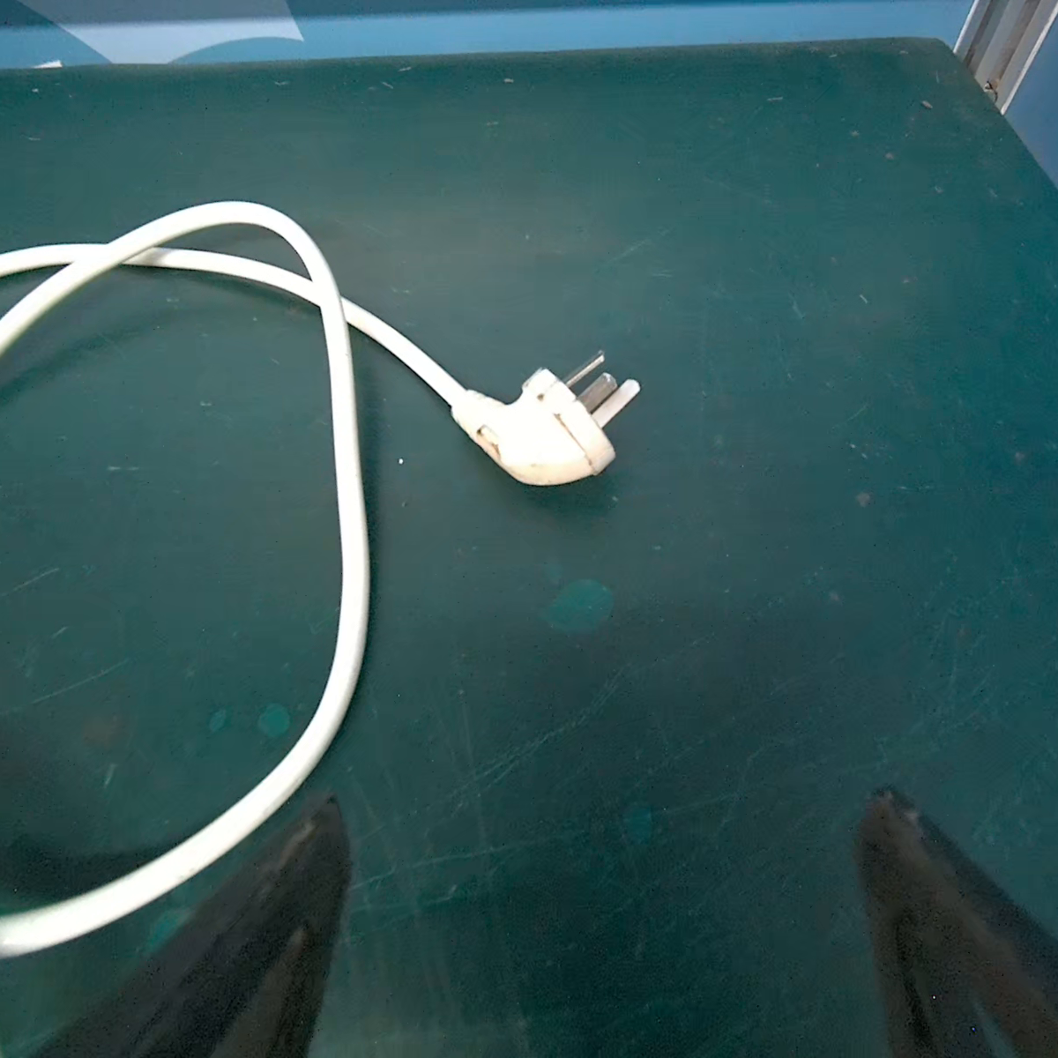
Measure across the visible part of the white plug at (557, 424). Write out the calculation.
True size: about 4.7 cm
Edge pixels: (481, 447), (626, 404)
Size in pixels = sqrt((626 - 481)^2 + (447 - 404)^2) = 151 px
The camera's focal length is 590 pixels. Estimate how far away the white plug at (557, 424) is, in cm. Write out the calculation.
Depth = focal length * true size / size in pixels = 590 * 4.7 / 151 = 18.4 cm
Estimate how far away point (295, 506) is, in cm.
19.2
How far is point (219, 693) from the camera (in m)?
0.162
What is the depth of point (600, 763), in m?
0.156
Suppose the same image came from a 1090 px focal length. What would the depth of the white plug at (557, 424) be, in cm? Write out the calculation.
Depth = focal length * true size / size in pixels = 1090 * 4.7 / 151 = 33.9 cm
